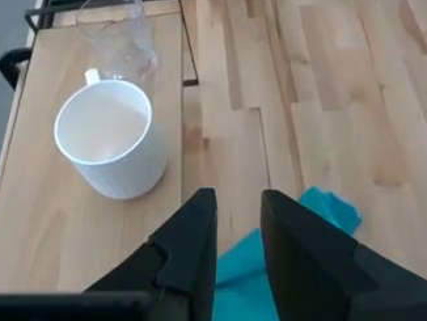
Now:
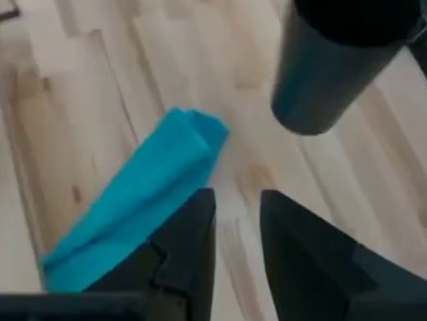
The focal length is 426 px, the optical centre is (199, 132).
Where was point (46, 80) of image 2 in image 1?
[206, 141]
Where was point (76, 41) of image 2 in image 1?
[239, 113]
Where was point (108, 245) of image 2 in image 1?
[229, 294]
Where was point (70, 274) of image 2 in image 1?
hidden
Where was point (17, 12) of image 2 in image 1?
[197, 81]
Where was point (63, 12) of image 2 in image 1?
[232, 88]
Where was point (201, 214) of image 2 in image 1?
on the gripper
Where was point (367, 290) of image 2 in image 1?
on the gripper
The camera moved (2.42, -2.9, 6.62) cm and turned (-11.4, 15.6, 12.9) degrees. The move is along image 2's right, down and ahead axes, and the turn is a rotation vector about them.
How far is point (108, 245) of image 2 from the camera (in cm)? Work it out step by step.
Same point in image 1: (229, 294)
Lens distortion: small
With the camera's turn undone = (229, 294) rotated by (11.4, -15.6, -12.9) degrees = (139, 206)
Shift in y = 206 − 245 = -39 px
Pixels from centre = 206 − 132 = 74 px
Depth = (focal length × move down − pixels from centre × move ahead) ÷ shift = (426 × (-2.9) − 74 × 6.62) ÷ (-39) = (-1235.4 − 489.88) ÷ (-39) = -1725.28 ÷ (-39) = 44.2 cm
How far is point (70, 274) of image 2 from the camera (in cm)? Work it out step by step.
Same point in image 1: hidden, so can't triangulate
Estimated depth ≈ 43.7 cm
